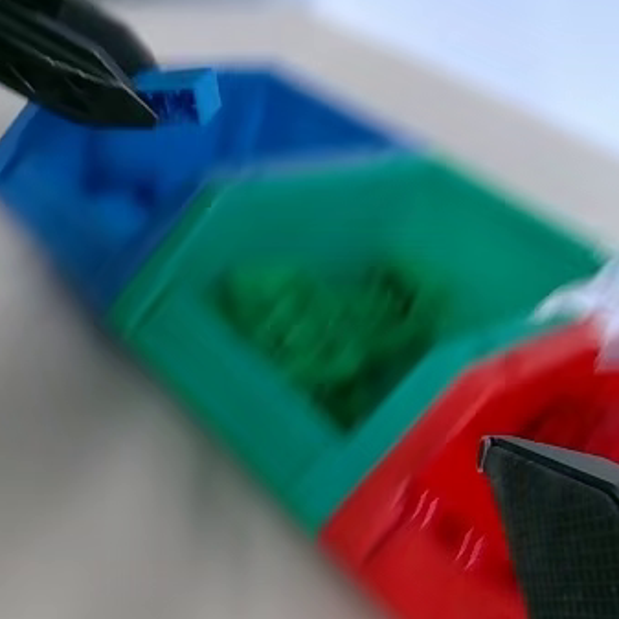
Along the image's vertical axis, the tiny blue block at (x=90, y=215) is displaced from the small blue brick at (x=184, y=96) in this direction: down.
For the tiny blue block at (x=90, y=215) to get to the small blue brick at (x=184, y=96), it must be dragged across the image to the right.
